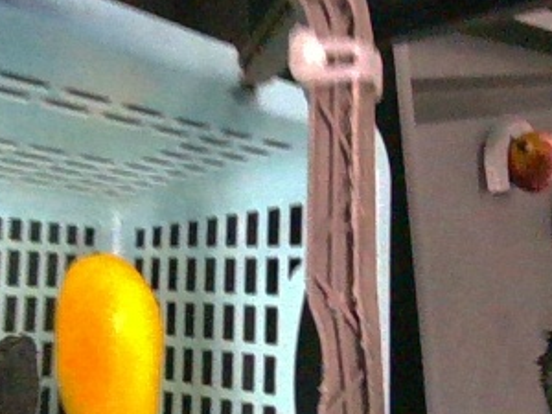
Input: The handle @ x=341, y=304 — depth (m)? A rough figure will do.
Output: That's 0.17 m.
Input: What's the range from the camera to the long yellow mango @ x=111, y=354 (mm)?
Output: Somewhere near 419 mm.
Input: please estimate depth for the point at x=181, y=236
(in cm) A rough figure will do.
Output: Roughly 46 cm from the viewpoint.
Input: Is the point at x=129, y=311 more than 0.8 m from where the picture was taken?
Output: No.
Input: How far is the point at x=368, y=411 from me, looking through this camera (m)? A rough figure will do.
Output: About 0.17 m from the camera.
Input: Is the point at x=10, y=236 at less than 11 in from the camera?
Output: No.
